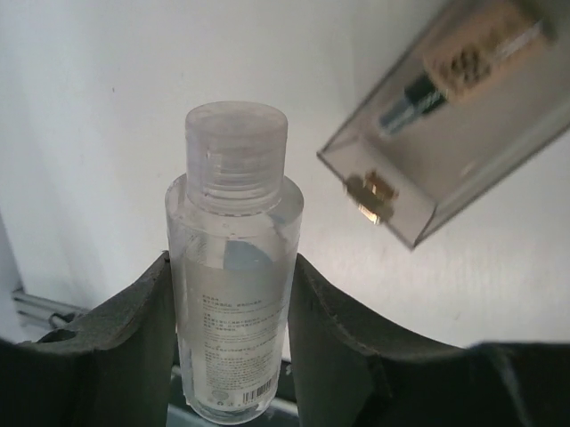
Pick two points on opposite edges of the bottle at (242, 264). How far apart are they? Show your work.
Real span ~ 3.7 cm
Endpoints: (170, 254), (292, 271)
Span in pixels = sqrt((292 - 170)**2 + (271 - 254)**2) = 123 px
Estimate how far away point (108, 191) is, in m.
0.48
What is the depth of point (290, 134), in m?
0.31
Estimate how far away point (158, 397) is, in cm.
10.1
